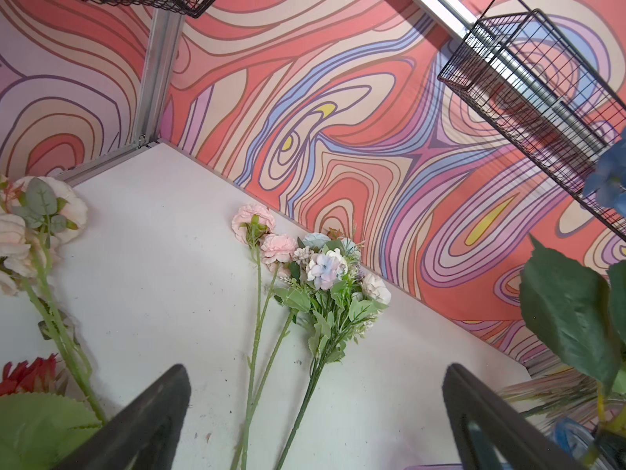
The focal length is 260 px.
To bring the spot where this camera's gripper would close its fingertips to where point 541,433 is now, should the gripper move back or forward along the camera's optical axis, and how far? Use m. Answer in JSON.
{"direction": "back", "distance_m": 0.032}

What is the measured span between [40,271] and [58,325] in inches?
2.28

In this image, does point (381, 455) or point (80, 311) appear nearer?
point (80, 311)

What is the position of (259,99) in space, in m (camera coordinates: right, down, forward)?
(-0.108, -0.257, 0.530)

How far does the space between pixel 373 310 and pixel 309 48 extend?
445mm

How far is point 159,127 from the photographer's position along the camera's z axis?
57.4 centimetres

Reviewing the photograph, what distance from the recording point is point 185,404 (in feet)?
0.312

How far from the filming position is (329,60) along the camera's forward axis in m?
0.484

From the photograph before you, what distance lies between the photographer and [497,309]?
0.720 metres

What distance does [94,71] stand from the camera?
395 mm

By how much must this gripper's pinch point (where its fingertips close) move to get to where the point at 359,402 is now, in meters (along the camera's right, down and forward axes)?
(0.069, 0.184, 0.301)

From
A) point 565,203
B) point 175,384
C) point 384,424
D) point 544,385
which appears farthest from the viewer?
point 565,203

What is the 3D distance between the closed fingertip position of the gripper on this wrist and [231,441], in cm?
25.7

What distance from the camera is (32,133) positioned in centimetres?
35.8

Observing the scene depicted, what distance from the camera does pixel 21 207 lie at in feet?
0.903

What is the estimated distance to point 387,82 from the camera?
491 mm

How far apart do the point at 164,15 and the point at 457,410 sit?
62.4cm

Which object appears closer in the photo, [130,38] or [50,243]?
[50,243]

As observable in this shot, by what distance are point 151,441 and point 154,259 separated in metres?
0.336

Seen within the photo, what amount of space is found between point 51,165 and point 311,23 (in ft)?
1.564

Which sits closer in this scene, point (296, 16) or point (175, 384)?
point (175, 384)

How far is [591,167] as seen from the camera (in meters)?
0.487

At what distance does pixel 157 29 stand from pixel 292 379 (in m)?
0.584

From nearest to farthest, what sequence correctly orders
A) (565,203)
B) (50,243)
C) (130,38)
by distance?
(50,243) → (130,38) → (565,203)

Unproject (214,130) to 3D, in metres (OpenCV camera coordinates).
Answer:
(-0.212, -0.213, 0.568)

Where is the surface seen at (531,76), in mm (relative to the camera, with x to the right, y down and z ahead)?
(358, -243, 421)

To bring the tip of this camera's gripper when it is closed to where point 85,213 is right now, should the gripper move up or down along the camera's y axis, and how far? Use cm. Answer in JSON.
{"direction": "up", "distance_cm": 7.4}
